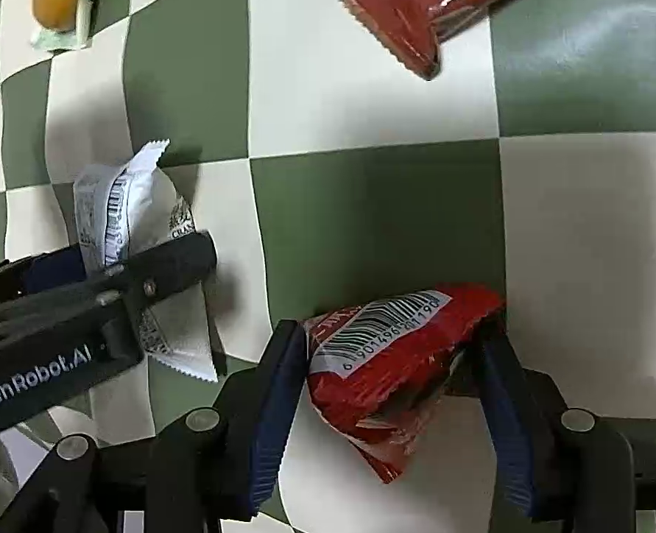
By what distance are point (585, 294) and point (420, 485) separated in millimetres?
86

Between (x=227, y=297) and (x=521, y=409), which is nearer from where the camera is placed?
(x=521, y=409)

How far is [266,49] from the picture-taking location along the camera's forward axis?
0.132m

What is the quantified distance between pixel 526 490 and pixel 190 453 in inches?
2.19

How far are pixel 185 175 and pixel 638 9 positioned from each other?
0.511 feet

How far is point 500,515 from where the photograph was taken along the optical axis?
5.10 inches

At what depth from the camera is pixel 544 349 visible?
108 mm

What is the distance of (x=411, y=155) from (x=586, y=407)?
3.34 inches

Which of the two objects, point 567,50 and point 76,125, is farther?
point 76,125

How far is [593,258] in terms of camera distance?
0.098 m

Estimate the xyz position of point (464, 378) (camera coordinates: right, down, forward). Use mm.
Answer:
(38, 33, 124)

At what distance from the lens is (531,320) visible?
0.109 m

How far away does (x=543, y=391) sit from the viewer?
3.21 inches

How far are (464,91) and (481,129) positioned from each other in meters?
0.011

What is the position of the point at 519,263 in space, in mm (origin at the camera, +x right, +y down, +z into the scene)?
(48, 0, 108)

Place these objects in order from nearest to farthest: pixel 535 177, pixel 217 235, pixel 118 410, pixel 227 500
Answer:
pixel 227 500, pixel 535 177, pixel 217 235, pixel 118 410

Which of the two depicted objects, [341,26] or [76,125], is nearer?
[341,26]

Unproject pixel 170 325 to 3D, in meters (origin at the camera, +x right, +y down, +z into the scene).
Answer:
(-0.060, 0.023, 0.165)

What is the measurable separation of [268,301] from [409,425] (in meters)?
0.067

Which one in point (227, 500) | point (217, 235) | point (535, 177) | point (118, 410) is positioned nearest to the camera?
point (227, 500)

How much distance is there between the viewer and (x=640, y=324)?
3.73 inches

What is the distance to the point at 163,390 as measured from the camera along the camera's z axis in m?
0.199

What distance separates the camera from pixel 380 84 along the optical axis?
0.381 ft
